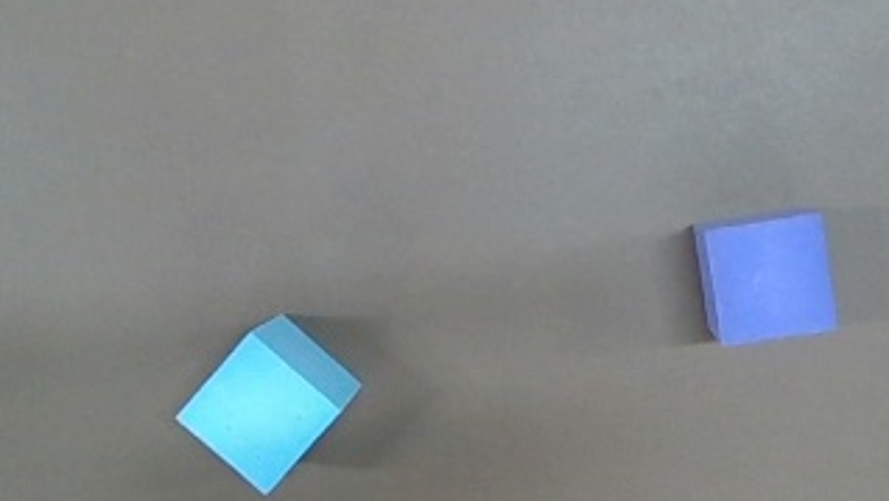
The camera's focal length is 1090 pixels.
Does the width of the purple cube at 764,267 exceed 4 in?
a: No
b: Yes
a
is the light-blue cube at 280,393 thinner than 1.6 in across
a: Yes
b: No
b
